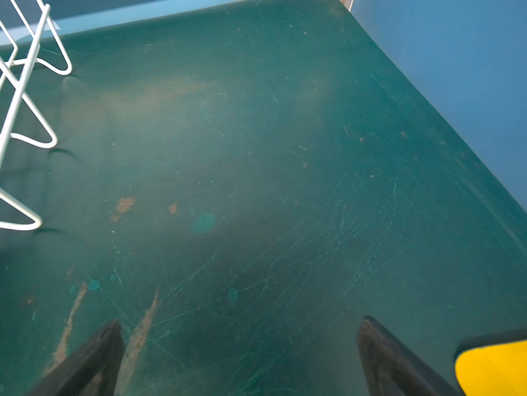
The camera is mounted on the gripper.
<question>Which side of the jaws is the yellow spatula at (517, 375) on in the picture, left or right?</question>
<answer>right</answer>
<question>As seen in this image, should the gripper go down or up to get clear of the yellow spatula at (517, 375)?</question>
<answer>up</answer>
